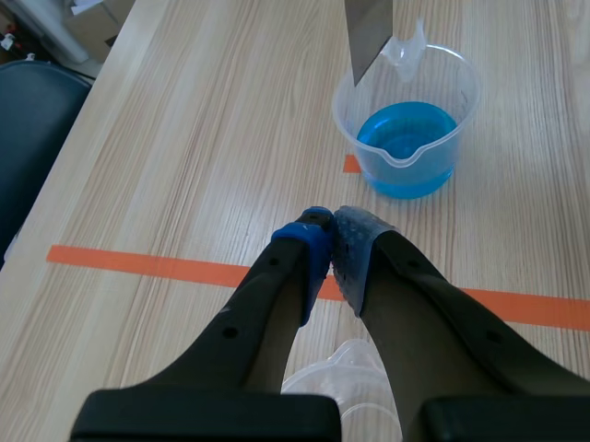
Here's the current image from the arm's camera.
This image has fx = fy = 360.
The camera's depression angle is 59°.
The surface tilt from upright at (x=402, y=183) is 9°.
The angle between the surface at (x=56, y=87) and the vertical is 36°.
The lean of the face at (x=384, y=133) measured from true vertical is 47°.
